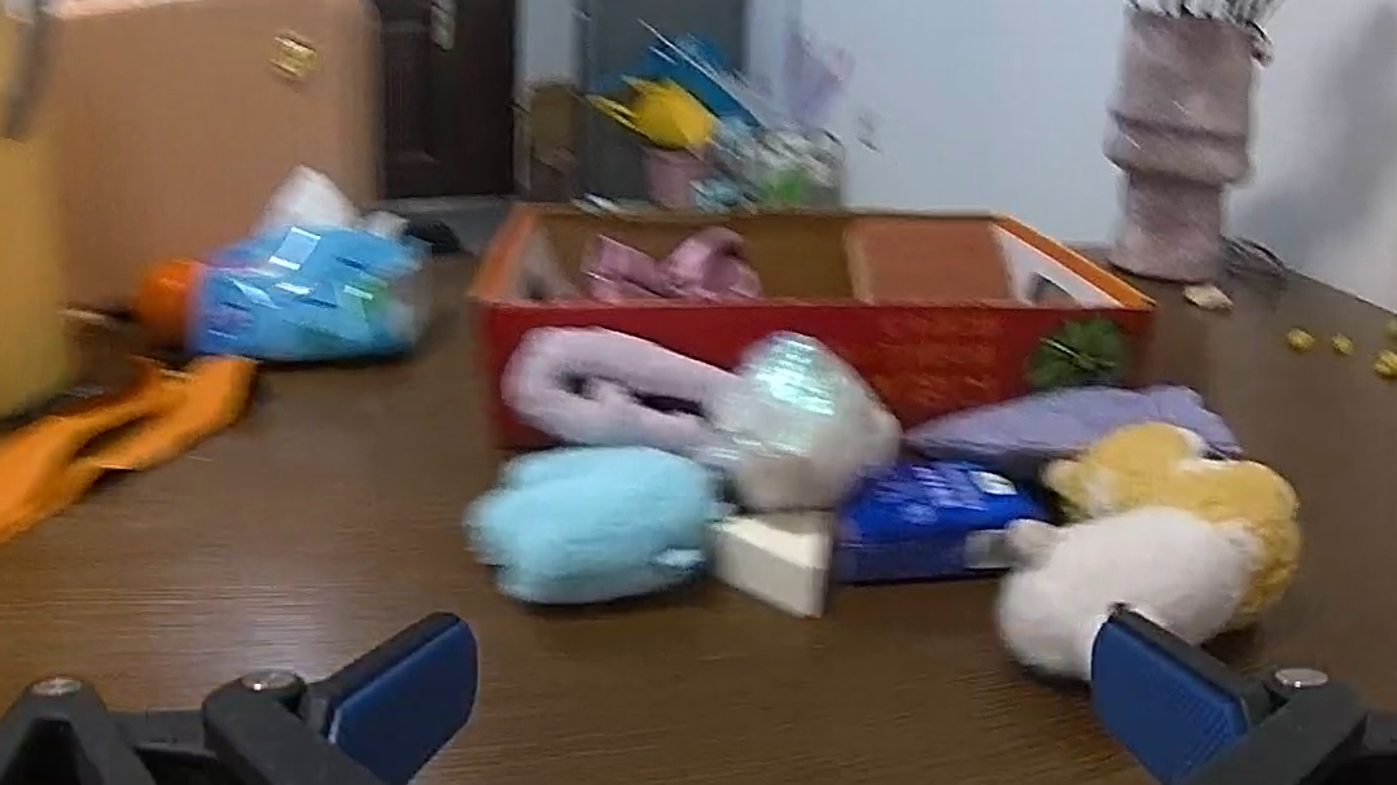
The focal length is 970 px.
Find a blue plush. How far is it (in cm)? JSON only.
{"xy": [572, 527], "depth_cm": 32.0}
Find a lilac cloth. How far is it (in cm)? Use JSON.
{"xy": [1039, 428], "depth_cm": 39.8}
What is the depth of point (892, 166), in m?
2.031
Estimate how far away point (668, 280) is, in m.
0.586
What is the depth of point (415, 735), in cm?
11.7
